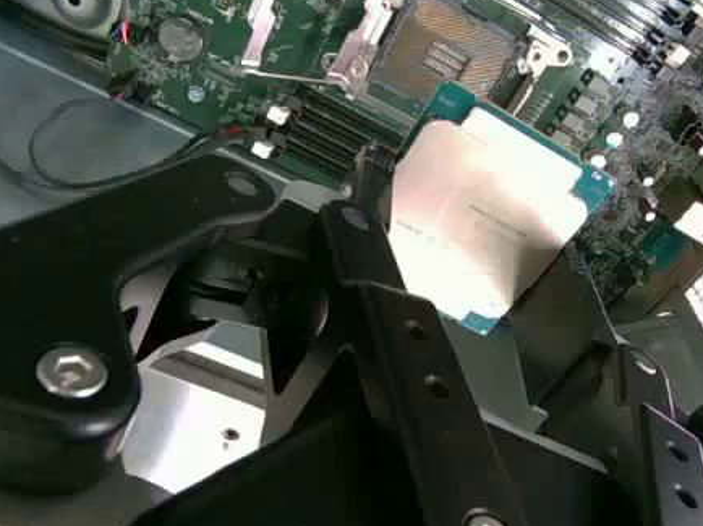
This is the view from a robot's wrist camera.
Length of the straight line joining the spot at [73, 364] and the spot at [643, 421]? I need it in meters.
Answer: 0.080m.
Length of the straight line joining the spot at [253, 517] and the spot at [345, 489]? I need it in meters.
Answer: 0.011m.
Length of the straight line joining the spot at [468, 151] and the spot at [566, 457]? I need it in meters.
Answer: 0.072m.
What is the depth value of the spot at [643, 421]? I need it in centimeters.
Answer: 9.5cm.
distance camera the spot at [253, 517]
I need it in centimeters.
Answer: 6.2cm.
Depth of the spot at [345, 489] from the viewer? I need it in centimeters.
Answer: 6.9cm.
